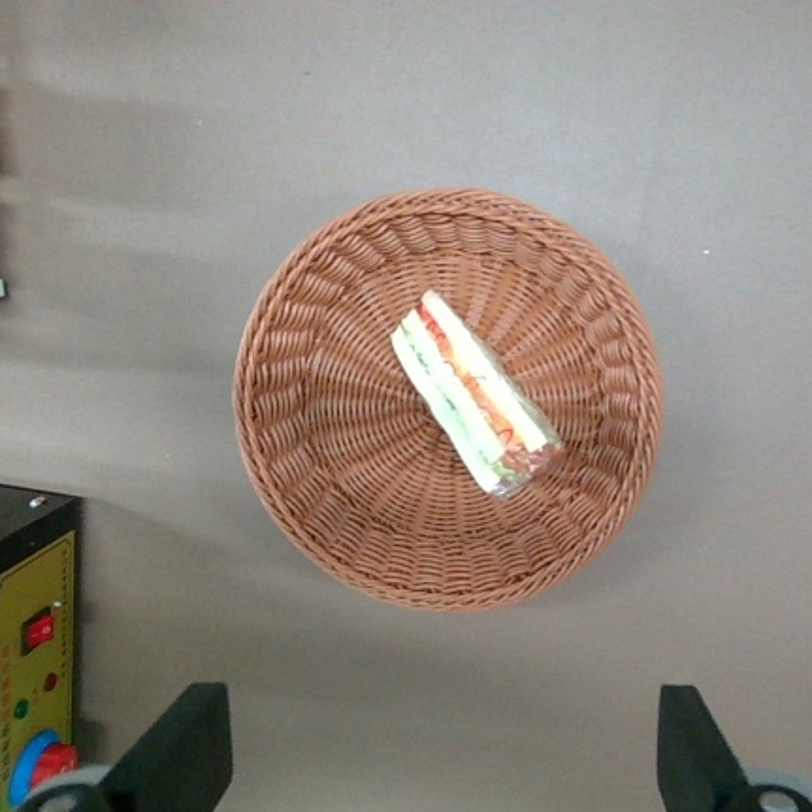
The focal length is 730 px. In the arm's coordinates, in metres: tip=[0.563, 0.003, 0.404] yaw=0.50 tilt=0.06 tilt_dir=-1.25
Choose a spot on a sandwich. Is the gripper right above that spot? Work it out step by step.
Sandwich: at (475, 394)
Where the gripper would land: (486, 443)
Error right in the picture ≈ -0.006 m
Error up in the picture ≈ 0.026 m
Picture right, in the arm's axes = (cos(yaw), sin(yaw)) = (cos(0.50), sin(0.50)) = (0.878, 0.479)
Picture up, in the arm's axes = (-sin(yaw), cos(yaw)) = (-0.479, 0.878)
Move = error right × picture right + error up × picture up = -0.006 × (0.878, 0.479) + 0.026 × (-0.479, 0.878) = (-0.018, 0.020) m
New position = tip + move = (0.563, 0.003) + (-0.018, 0.020) = (0.545, 0.023) m
Distance to move = √((-0.018)² + 0.020²) = 0.027 m
Lined up (within 0.02 m)? 0.027 ≥ 0.02, so no
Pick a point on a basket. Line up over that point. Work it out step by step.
Basket: at (340, 471)
Where the gripper would land: (486, 443)
Error right in the picture ≈ -0.114 m
Error up in the picture ≈ -0.044 m
Picture right, in the arm's axes = (cos(yaw), sin(yaw)) = (cos(0.50), sin(0.50)) = (0.878, 0.479)
Picture up, in the arm's axes = (-sin(yaw), cos(yaw)) = (-0.479, 0.878)
Move = error right × picture right + error up × picture up = -0.114 × (0.878, 0.479) + (-0.044) × (-0.479, 0.878) = (-0.079, -0.093) m
New position = tip + move = (0.563, 0.003) + (-0.079, -0.093) = (0.484, -0.090) m
Distance to move = √((-0.079)² + (-0.093)²) = 0.122 m
Lined up before the move (within 0.02 m)? 0.122 ≥ 0.02, so no
